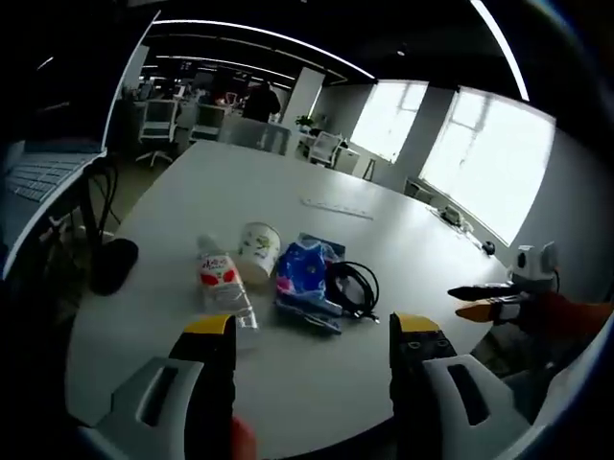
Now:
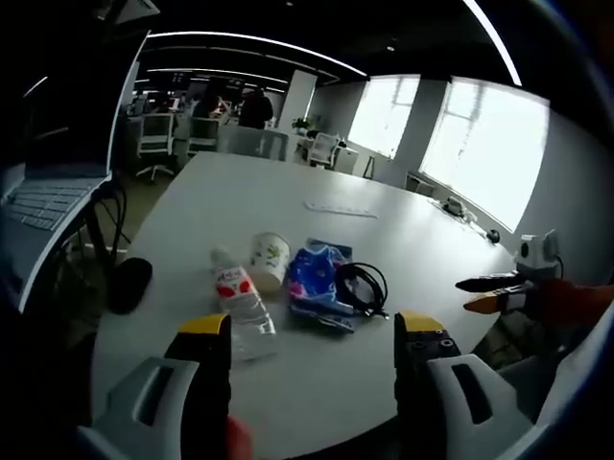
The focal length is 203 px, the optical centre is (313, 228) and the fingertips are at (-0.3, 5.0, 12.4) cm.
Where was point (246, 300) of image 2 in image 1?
[229, 290]
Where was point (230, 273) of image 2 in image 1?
[216, 261]
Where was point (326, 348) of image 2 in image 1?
[312, 347]
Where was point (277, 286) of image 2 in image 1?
[264, 278]
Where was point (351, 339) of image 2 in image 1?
[339, 340]
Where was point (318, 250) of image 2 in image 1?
[310, 246]
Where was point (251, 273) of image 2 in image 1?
[238, 263]
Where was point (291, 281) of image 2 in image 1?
[279, 275]
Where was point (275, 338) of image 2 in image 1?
[258, 333]
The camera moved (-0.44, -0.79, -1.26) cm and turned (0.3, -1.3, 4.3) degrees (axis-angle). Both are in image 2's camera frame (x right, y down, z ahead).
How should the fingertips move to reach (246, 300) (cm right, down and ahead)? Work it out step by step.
In image 1: (229, 290)
Lens distortion: small
Corrected for the turn = (229, 290) rotated by (-0.3, 1.3, -4.3) degrees = (239, 297)
Shift in x = 239 - 246 = -7 px, too small to triangulate
Estimated depth ≈ 21.7 cm
Right of the camera ≈ -7.8 cm
Down from the camera ≈ 8.4 cm
From the fingertips = (right, down, depth) - fingertips = (-7.8, 8.4, 21.7) - (-0.3, 5.0, 12.4) = (-7.5, 3.4, 9.3) cm
Between the fingers? no
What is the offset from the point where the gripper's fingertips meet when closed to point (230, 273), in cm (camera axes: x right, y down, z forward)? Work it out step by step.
In image 1: (216, 261)
Lens distortion: small
Corrected for the turn = (216, 261) rotated by (-0.3, 1.3, -4.3) degrees = (224, 269)
Shift in x = 224 - 230 = -6 px, too small to triangulate
Estimated depth ≈ 24.1 cm
Right of the camera ≈ -10.6 cm
Down from the camera ≈ 5.8 cm
From the fingertips = (right, down, depth) - fingertips = (-10.6, 5.8, 24.1) - (-0.3, 5.0, 12.4) = (-10.3, 0.8, 11.7) cm
Between the fingers? no
